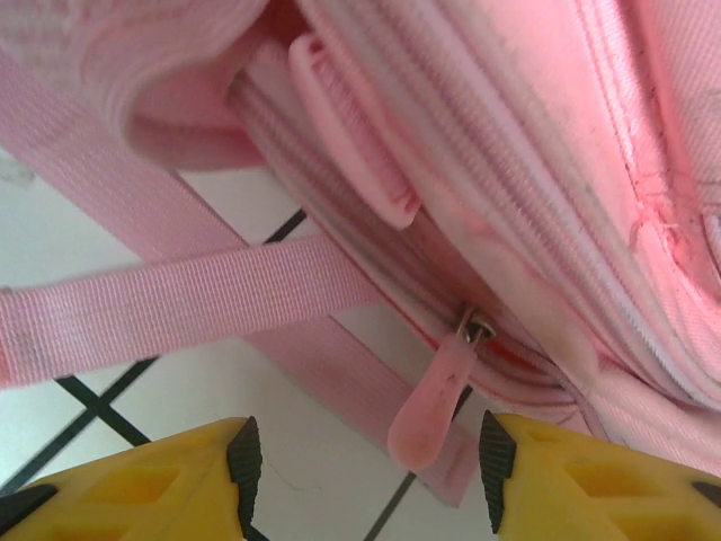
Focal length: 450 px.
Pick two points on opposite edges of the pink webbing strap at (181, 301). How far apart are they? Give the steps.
Real span ≈ 2.6 cm
Edge pixels: (174, 263), (190, 346)
Span in pixels = √((190 - 174)² + (346 - 263)²) = 85 px
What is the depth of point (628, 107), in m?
0.086
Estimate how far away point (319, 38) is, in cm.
6.6
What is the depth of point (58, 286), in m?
0.125
